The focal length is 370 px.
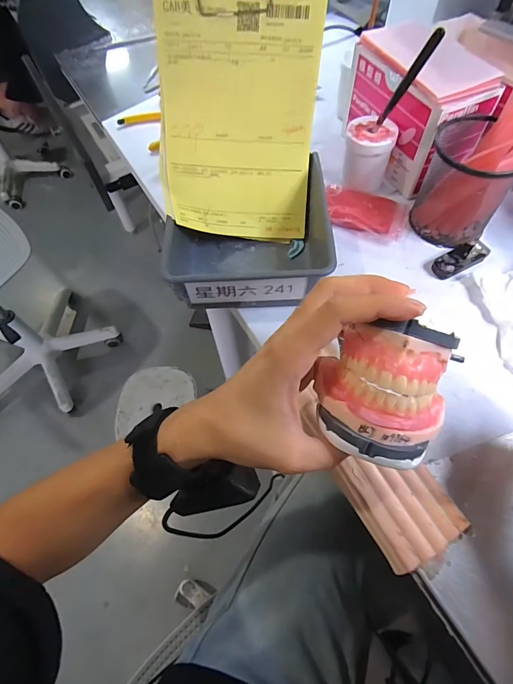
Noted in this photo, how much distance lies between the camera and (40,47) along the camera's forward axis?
684mm

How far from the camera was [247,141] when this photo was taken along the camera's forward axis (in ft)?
1.266

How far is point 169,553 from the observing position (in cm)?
105.6

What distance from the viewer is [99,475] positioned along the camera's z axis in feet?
0.824

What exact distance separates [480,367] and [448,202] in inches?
7.25

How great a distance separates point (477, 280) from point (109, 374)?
1.255 meters

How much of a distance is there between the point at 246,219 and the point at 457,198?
22.5 centimetres

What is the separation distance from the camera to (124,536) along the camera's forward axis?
3.399ft

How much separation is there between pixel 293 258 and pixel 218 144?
141 mm

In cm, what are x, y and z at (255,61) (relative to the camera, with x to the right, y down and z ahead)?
(-0.1, -26.5, 34.8)

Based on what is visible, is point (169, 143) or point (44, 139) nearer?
point (169, 143)

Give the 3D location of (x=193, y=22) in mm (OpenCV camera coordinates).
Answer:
(-56, -285, 328)

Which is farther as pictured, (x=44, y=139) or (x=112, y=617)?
(x=44, y=139)

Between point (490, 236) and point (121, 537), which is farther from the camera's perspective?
point (121, 537)

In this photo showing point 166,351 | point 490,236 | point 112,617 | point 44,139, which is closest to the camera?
point 490,236

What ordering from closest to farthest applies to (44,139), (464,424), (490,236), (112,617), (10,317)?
(464,424)
(490,236)
(112,617)
(10,317)
(44,139)

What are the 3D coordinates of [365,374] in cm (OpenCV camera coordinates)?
(6.1, 1.8, 20.6)

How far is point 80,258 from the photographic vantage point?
4.845ft

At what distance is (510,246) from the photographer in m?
0.407

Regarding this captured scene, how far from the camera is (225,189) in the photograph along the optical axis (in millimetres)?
396

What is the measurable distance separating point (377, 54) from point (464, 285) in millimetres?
276

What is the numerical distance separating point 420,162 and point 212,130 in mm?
231

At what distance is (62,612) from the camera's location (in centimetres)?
93.0
